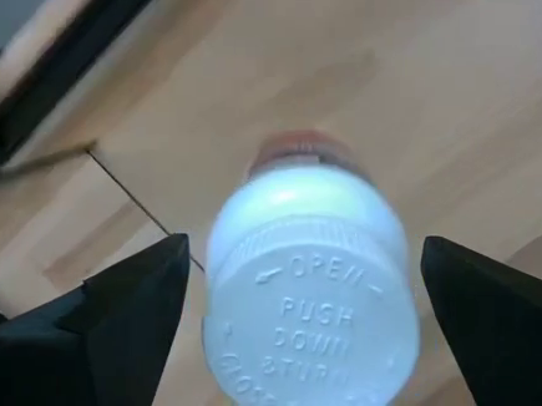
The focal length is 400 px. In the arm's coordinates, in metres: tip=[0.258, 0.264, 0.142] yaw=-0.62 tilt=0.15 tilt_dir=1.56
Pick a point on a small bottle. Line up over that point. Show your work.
Small bottle: pixel (313, 330)
Where the gripper would land: (315, 254)
Gap right in the picture ~ 0.000 m
Gap up in the picture ~ -0.010 m
Picture right, in the arm's axes = (cos(yaw), sin(yaw)) = (cos(-0.62), sin(-0.62)) = (0.814, -0.581)
Picture up, in the arm's axes = (-sin(yaw), cos(yaw)) = (0.581, 0.814)
Move = gap right * picture right + gap up * picture up = 0.000 * (0.814, -0.581) + (-0.010) * (0.581, 0.814) = (-0.006, -0.008) m
Target = tip + move = (0.258, 0.264) + (-0.006, -0.008) = (0.252, 0.256) m
Distance to move = sqrt((-0.006)**2 + (-0.008)**2) = 0.010 m
Lined up already (within 0.02 m)? 0.010 < 0.02, so yes
